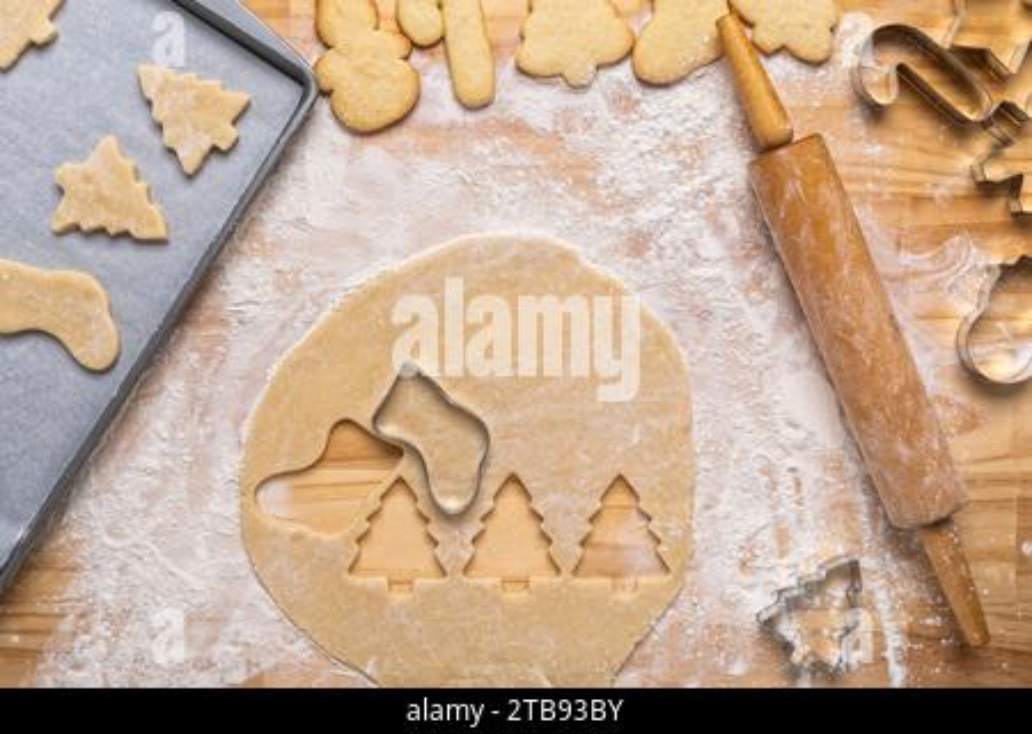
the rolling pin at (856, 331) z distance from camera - 44.2 inches
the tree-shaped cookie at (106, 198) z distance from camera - 44.5 inches
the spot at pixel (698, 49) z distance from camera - 45.5 inches
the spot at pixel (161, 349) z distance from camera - 45.3 inches
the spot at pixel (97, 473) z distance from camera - 45.2 inches
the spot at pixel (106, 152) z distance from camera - 44.5 inches
